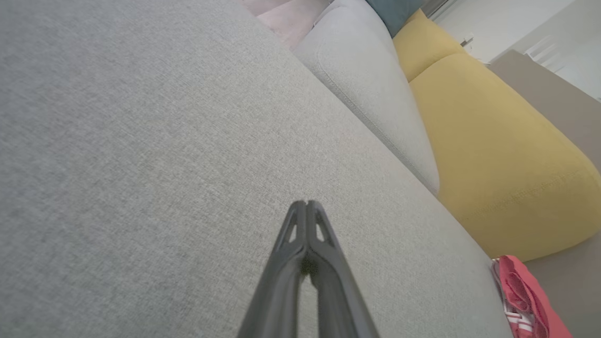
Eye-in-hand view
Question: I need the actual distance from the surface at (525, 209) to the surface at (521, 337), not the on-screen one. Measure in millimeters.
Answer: Around 392 millimeters.

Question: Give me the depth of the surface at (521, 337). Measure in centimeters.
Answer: Around 37.6 centimeters.

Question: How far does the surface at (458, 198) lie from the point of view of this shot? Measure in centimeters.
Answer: Around 75.5 centimeters.

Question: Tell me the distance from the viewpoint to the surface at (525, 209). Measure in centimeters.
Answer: Around 64.4 centimeters.

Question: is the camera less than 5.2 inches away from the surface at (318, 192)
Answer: No.

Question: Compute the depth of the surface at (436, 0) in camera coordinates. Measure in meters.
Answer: Around 3.045 meters.

